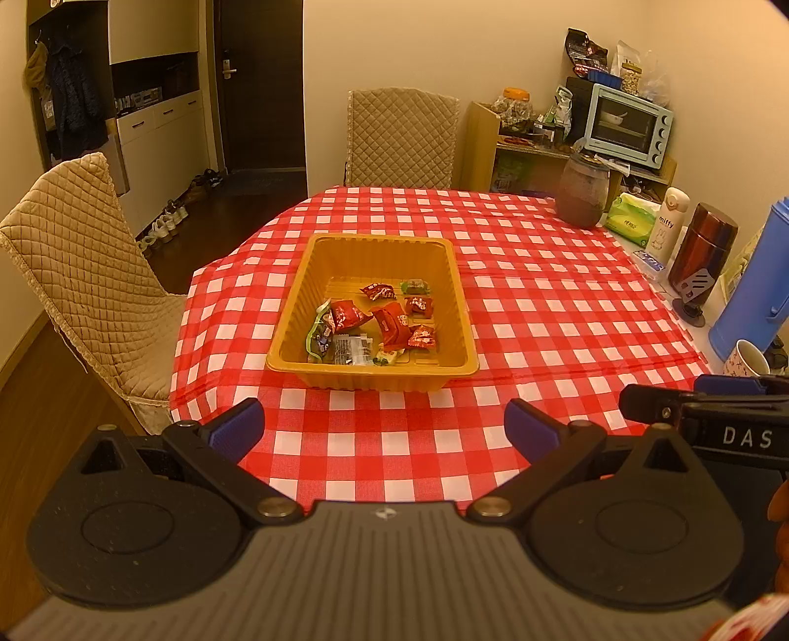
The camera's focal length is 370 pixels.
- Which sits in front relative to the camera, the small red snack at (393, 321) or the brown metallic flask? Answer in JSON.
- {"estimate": "small red snack"}
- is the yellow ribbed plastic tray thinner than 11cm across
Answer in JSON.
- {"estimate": false}
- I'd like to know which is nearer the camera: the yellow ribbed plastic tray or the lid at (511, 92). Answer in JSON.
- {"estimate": "yellow ribbed plastic tray"}
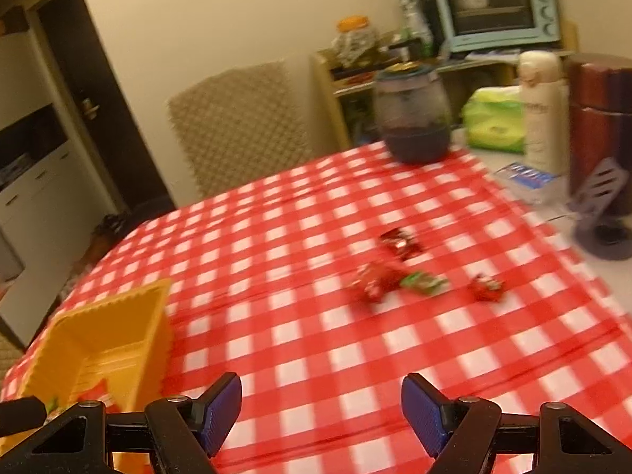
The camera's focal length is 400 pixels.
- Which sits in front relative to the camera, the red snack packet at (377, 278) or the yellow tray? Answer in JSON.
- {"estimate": "red snack packet"}
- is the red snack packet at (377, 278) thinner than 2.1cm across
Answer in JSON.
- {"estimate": false}
